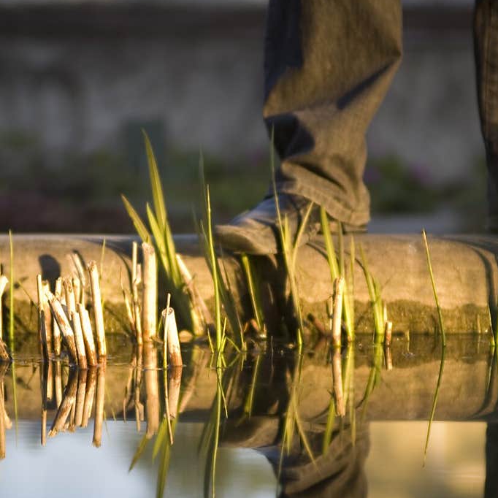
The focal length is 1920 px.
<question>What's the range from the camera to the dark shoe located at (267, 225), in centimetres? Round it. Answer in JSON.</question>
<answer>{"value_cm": 317}</answer>
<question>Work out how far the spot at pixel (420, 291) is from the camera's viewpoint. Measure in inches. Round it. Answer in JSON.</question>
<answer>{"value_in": 131}</answer>
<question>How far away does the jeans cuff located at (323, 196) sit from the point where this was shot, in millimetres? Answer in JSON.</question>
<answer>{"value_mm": 3229}</answer>
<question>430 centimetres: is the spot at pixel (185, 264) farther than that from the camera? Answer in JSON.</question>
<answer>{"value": false}</answer>
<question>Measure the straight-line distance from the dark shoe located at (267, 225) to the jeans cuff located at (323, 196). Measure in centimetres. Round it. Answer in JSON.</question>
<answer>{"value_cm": 12}</answer>
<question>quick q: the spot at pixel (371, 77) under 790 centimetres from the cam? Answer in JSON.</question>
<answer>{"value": true}</answer>
